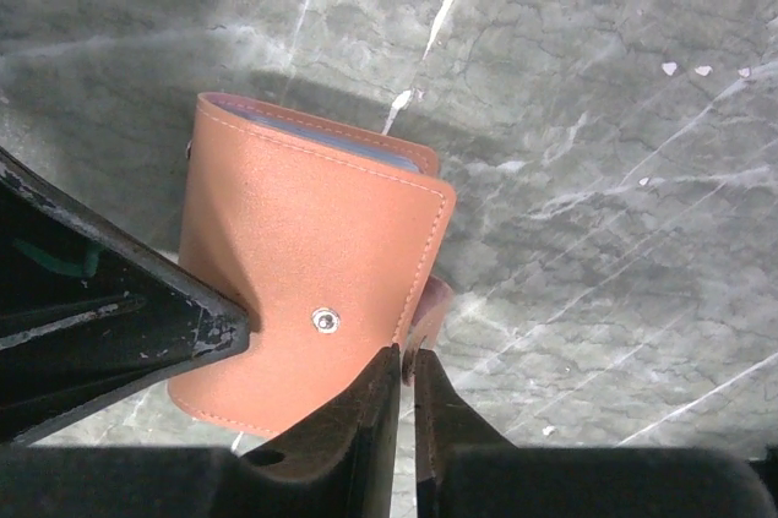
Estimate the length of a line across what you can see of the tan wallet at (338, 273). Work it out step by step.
Actual size: about 8.7 cm
Edges: (179, 258), (447, 284)
Size in the image = sqrt((447 - 179)^2 + (284 - 258)^2) = 269 px
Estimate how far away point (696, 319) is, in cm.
20.4
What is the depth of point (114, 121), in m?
0.16
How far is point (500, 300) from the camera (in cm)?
19.7
